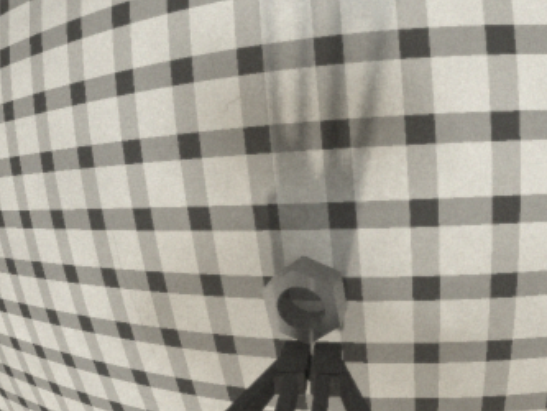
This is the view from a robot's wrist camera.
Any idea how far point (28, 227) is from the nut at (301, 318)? 11.4 cm
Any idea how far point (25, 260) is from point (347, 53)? 14.9 cm
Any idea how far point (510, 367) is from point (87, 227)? 14.1 cm
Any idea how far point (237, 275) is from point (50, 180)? 7.8 cm
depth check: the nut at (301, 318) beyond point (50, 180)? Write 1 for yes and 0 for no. 0
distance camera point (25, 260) 16.0 cm
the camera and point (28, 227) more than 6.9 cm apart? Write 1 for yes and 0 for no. 1
